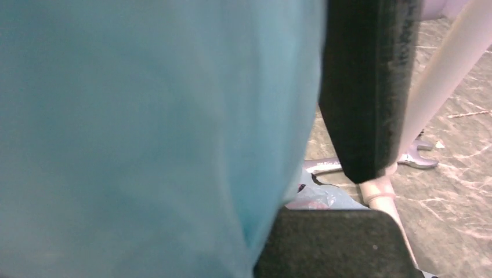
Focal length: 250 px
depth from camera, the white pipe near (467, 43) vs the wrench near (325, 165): closer
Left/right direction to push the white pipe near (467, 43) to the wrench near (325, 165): left.
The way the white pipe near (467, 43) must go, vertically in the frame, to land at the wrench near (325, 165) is down.
